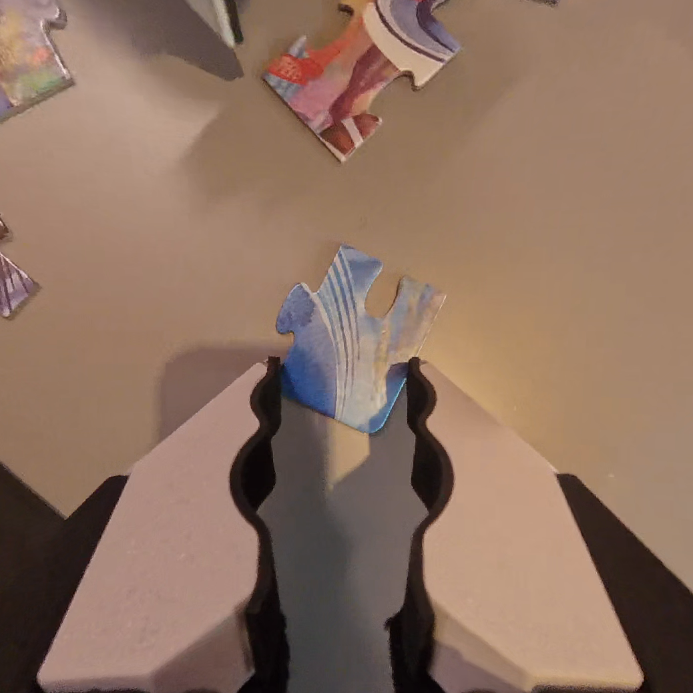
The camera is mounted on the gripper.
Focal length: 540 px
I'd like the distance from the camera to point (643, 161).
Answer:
16.4 cm
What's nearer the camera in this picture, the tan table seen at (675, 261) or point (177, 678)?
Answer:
point (177, 678)
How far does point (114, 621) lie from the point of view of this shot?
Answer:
6.4 cm
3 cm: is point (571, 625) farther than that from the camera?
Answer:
yes
